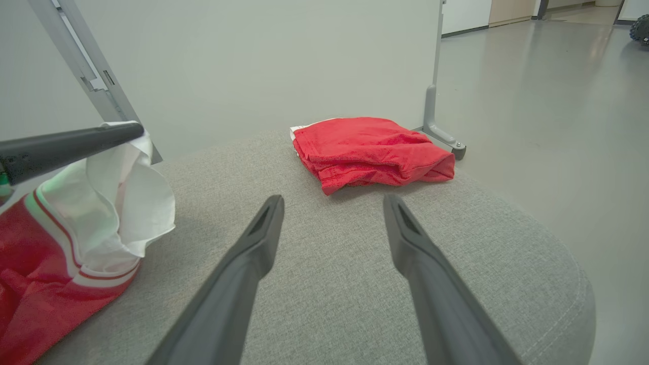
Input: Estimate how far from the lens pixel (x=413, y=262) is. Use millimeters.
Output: Close to 80 mm.
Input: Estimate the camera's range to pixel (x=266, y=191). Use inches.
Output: Depth: 11.9 in.
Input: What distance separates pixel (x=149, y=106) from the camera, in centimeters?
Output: It's about 58.4 cm away.
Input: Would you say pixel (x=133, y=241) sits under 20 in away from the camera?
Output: Yes
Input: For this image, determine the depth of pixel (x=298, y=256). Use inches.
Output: Pixel (x=298, y=256) sits about 8.9 in away.
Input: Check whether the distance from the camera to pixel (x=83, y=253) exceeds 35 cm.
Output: No
